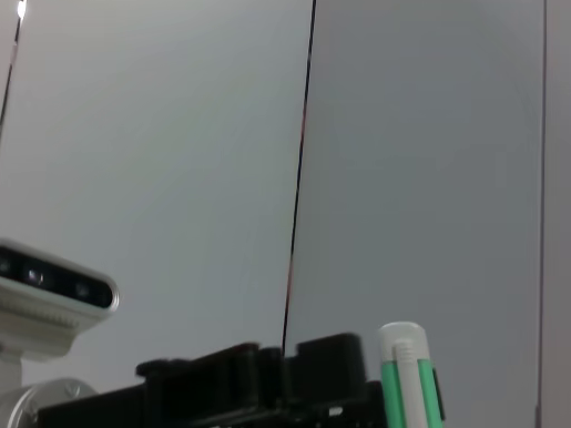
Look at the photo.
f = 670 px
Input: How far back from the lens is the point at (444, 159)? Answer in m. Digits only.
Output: 0.727
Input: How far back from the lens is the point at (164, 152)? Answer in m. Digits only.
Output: 0.866
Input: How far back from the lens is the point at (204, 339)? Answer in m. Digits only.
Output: 0.866
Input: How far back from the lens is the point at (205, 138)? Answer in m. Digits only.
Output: 0.895
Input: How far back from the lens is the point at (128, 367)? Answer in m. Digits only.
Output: 0.817
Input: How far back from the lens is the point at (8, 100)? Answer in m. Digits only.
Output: 0.783
